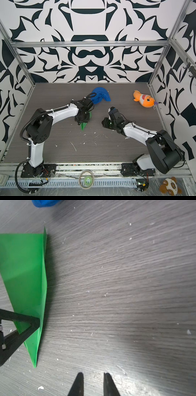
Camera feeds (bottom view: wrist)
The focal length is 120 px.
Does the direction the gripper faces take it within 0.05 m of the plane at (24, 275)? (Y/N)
N
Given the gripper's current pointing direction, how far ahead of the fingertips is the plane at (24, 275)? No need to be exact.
13 cm
